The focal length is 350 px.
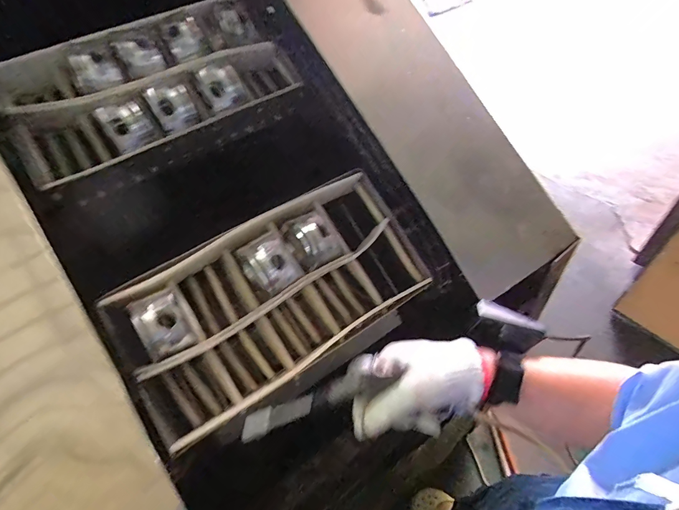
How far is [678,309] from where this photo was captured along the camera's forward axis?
1.273 meters

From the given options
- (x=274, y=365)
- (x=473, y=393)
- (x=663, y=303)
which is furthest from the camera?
(x=663, y=303)

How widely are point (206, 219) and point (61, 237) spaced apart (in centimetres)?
20.5

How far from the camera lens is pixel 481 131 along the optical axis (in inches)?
22.65

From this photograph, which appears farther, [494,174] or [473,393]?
[494,174]

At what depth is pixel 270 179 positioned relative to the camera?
659mm

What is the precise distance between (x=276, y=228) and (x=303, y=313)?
0.450 ft

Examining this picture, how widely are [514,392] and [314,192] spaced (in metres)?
0.379

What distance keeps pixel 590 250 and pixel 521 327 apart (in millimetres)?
1657

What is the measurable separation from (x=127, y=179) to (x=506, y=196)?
0.612m

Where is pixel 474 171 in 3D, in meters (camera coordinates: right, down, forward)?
(0.233, -0.144, 0.604)

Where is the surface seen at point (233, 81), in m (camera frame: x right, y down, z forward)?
(-0.161, -0.265, 0.535)

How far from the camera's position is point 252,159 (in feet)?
2.076

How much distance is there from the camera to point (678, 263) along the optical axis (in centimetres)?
119.8

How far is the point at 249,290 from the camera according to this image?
50.7 cm

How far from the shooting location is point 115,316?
462mm

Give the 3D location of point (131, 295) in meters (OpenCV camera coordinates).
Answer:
(-0.279, 0.055, 0.471)

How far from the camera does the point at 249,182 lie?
2.115 feet

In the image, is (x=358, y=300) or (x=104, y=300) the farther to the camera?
(x=358, y=300)

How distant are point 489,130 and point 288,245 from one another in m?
0.375

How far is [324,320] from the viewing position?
0.532m

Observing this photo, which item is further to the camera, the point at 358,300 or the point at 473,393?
the point at 358,300

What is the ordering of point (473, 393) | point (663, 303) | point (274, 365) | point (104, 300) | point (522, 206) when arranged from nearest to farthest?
point (473, 393), point (104, 300), point (274, 365), point (522, 206), point (663, 303)
